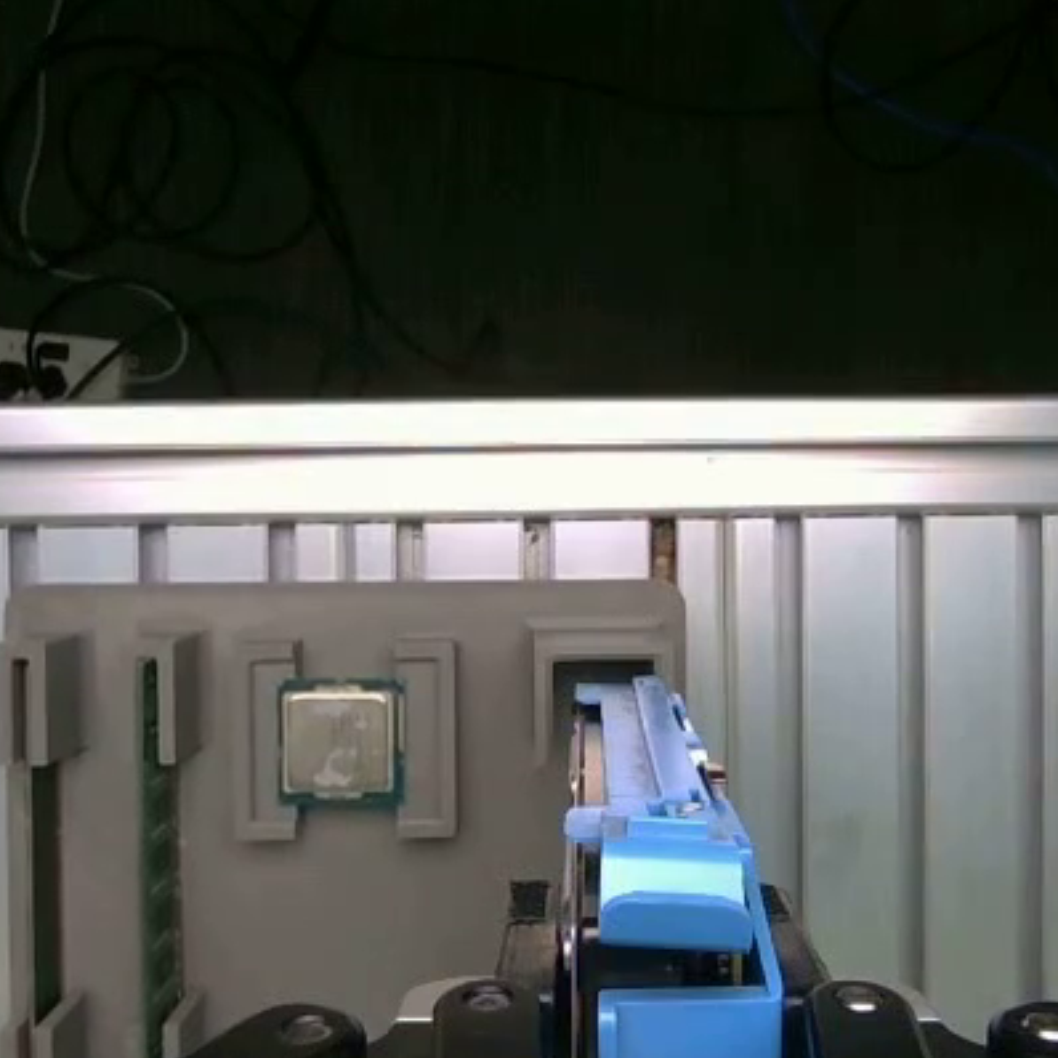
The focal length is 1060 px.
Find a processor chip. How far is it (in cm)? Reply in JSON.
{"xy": [338, 721], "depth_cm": 30.7}
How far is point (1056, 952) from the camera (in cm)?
34.2
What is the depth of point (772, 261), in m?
1.161
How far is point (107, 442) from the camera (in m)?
0.323
